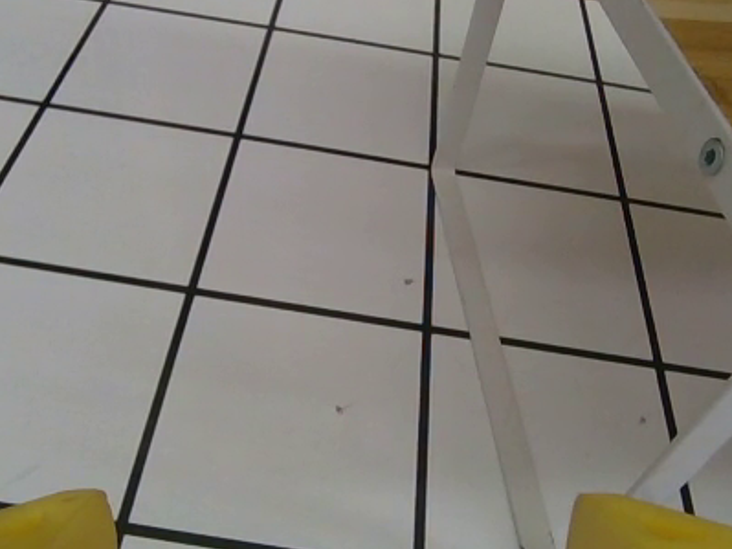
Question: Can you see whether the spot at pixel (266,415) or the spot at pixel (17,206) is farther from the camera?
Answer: The spot at pixel (17,206) is further.

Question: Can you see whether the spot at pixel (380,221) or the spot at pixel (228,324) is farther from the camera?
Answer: The spot at pixel (380,221) is further.

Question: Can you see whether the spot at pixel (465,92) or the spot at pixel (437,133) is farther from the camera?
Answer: The spot at pixel (437,133) is further.

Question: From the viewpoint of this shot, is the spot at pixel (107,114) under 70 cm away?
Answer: Yes

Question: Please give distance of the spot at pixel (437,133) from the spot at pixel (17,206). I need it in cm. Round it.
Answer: My estimate is 21 cm.

